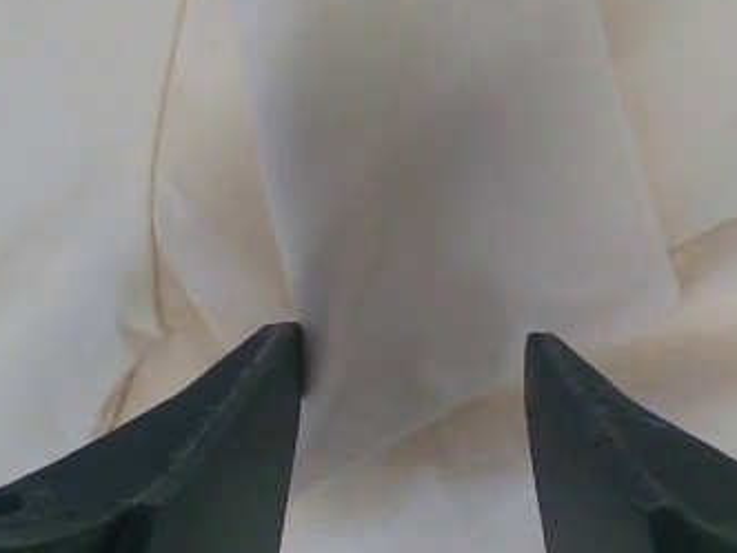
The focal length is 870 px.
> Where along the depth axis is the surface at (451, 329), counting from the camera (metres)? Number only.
0.165
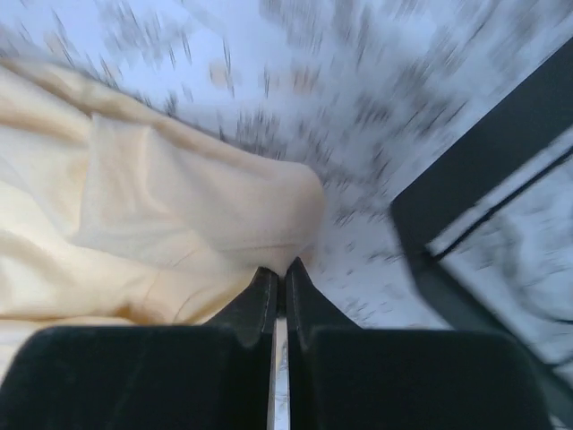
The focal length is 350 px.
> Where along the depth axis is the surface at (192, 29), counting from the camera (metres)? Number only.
0.163
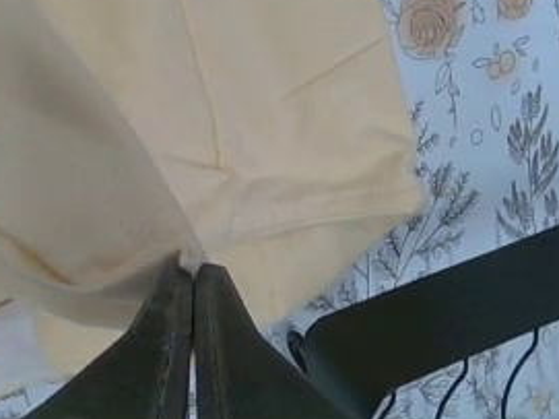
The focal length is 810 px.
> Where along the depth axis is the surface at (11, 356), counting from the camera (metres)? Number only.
0.271
